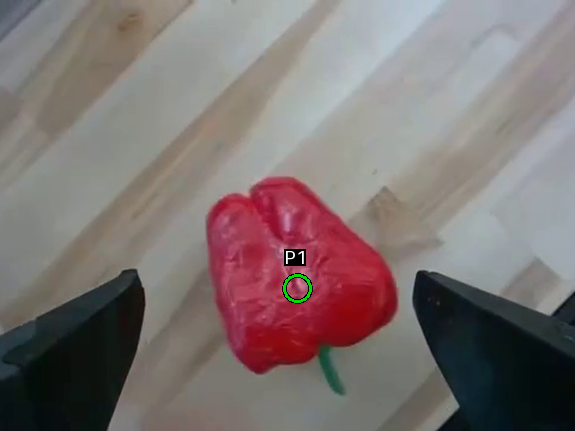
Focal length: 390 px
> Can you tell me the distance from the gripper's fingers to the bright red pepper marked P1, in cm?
~2.0 cm.
